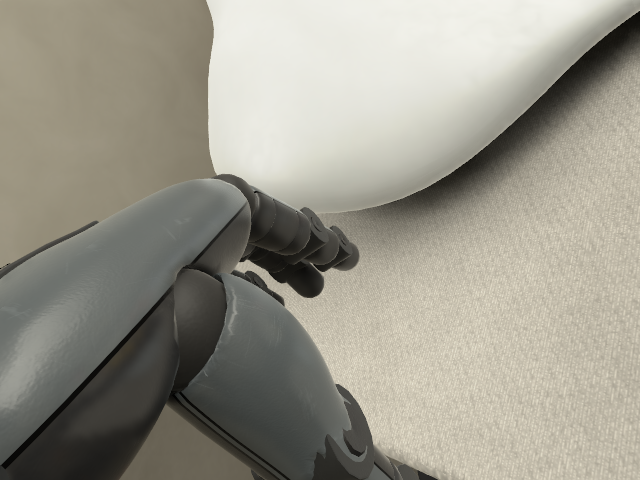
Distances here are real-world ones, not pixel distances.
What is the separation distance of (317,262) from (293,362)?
99mm

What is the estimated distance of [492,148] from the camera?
0.565 m

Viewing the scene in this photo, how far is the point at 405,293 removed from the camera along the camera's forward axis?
0.539 metres

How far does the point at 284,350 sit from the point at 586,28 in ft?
1.684

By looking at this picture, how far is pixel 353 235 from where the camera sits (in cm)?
64.7

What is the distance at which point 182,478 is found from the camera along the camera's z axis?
1.692 meters

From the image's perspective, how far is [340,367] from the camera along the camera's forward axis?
0.546m

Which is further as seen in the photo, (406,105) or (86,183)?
(86,183)

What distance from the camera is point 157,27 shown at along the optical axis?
2.190 meters

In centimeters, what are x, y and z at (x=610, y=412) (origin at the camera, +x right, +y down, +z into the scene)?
(23.5, 14.0, 35.7)

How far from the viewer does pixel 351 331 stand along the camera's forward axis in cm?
56.2

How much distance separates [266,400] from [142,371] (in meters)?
0.028

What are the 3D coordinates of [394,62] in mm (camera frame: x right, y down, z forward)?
(81, -193, 479)

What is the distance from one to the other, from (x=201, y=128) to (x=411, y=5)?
6.684ft

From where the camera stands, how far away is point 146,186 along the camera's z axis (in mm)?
2173

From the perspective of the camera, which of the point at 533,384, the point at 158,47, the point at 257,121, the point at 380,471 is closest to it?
the point at 380,471

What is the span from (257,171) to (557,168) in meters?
0.344

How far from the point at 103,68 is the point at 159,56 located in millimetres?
295

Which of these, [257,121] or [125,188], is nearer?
[257,121]

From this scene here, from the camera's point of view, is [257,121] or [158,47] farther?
[158,47]

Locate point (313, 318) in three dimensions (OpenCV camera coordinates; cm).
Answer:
(-0.9, 10.9, 61.5)

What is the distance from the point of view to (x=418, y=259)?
0.552 meters

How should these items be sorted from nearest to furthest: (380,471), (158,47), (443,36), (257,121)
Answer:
(380,471) → (443,36) → (257,121) → (158,47)
